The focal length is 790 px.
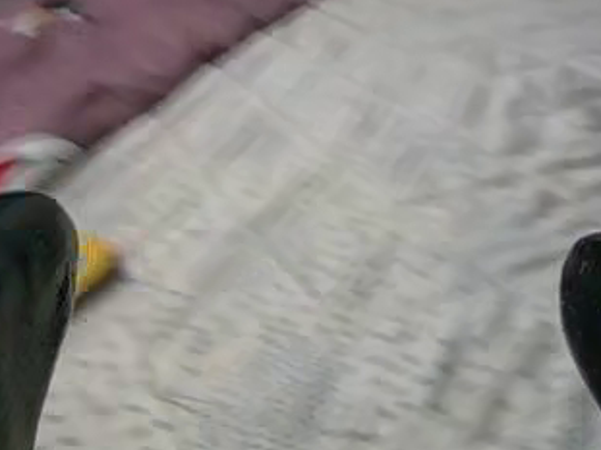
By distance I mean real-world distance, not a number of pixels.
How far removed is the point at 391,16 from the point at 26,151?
489 millimetres

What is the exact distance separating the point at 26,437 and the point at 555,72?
27.80 inches

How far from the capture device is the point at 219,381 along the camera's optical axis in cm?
37.6

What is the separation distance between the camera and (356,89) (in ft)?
2.299

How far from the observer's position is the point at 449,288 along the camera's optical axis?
0.434m

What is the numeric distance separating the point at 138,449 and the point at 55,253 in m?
0.271

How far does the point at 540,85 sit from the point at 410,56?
138mm

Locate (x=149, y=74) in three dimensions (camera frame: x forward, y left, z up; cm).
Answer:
(69.9, 13.7, 13.7)

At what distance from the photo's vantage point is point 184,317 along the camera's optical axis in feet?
1.381

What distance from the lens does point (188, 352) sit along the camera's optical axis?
1.296 feet

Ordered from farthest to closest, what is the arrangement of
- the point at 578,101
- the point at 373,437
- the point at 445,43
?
the point at 445,43 > the point at 578,101 > the point at 373,437

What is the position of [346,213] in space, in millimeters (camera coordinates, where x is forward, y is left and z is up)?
(512, -29, 8)

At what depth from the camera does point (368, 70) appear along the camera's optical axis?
0.745 metres

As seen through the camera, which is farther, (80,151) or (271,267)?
(80,151)

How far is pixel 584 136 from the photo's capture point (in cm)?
60.1

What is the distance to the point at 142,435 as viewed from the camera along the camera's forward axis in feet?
1.142

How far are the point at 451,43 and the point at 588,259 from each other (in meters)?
0.740

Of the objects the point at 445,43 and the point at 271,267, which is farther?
the point at 445,43

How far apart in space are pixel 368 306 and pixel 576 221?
15.8 cm

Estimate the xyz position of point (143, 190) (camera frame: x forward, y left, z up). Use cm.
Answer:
(55.1, 11.2, 2.5)

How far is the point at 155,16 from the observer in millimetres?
825

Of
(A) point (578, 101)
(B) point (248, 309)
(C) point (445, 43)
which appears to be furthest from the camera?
(C) point (445, 43)
